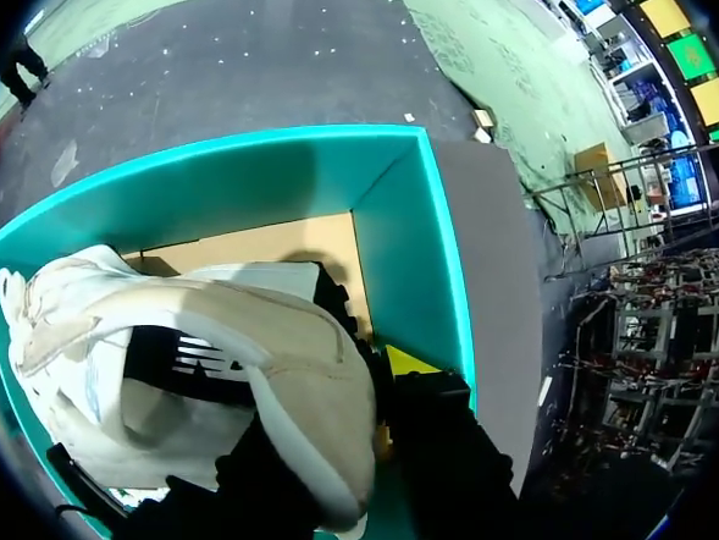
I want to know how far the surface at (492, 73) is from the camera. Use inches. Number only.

54.0

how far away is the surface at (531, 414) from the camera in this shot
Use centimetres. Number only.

32.7

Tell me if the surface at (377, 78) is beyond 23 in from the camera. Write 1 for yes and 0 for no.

1

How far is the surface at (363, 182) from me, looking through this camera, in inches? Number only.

6.6

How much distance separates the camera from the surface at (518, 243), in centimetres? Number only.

32.3

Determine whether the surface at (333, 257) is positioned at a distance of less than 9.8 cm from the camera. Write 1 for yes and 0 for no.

0

